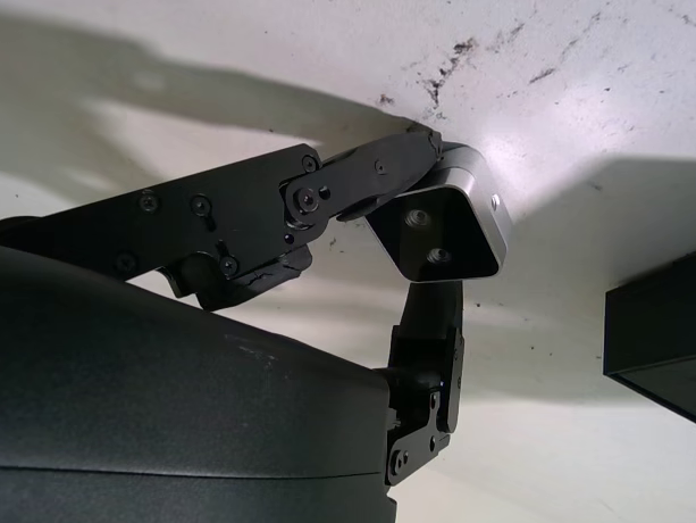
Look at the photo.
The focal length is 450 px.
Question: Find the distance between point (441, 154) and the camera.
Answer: Around 142 millimetres

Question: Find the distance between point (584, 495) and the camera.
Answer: Around 476 millimetres

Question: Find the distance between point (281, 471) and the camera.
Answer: Around 69 millimetres

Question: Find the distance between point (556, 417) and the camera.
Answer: Around 321 millimetres

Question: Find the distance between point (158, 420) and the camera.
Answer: Around 56 millimetres

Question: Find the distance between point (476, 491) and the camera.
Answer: Around 683 millimetres

